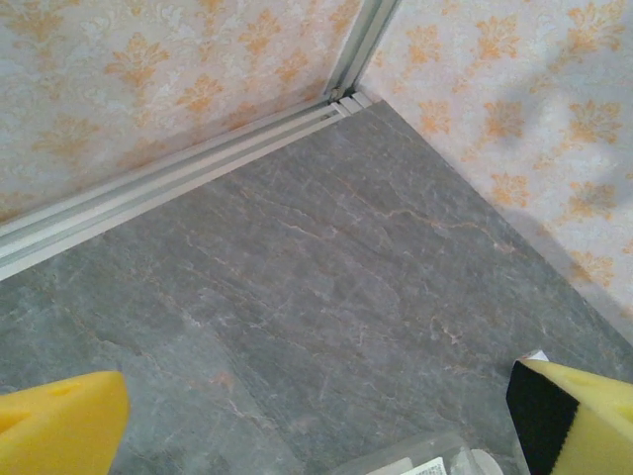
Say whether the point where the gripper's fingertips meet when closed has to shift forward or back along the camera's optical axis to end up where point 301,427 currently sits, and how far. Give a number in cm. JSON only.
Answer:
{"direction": "forward", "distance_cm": 23.0}

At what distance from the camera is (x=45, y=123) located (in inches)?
12.69

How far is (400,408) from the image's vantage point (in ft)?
1.18

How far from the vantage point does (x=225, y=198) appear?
1.345 ft

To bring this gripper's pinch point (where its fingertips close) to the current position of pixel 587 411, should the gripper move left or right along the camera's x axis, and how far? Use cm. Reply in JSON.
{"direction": "right", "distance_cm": 4.6}

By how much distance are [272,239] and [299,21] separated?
0.26 m

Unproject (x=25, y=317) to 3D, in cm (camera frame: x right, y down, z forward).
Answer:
(-22.1, 6.1, 29.8)

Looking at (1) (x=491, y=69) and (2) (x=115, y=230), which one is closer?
(2) (x=115, y=230)

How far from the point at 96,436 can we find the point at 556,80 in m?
0.52

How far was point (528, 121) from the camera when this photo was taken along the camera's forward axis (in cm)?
46.5

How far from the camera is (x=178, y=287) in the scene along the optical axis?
0.35 metres

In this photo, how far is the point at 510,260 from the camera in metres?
0.51

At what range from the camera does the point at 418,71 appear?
0.53 metres

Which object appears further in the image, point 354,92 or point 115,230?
point 354,92

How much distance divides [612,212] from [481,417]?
0.28 m

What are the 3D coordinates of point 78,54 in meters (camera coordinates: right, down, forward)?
(-0.179, -0.141, 0.296)

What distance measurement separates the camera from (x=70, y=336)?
301 millimetres

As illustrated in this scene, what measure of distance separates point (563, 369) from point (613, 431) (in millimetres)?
24

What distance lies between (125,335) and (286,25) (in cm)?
36.1

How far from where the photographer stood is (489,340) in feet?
1.42

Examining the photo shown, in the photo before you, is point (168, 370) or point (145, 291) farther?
point (145, 291)

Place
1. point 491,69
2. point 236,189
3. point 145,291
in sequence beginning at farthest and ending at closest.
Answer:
point 491,69 → point 236,189 → point 145,291

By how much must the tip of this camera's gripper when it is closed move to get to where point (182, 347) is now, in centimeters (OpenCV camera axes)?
(-10.9, 5.7, 23.1)

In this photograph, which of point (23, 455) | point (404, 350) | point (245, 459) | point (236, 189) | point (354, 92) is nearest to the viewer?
point (23, 455)

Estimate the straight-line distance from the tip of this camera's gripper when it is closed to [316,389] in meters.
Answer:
0.27

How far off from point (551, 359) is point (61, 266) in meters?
0.52

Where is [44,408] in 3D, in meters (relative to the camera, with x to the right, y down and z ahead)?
(-0.050, 0.032, 0.073)
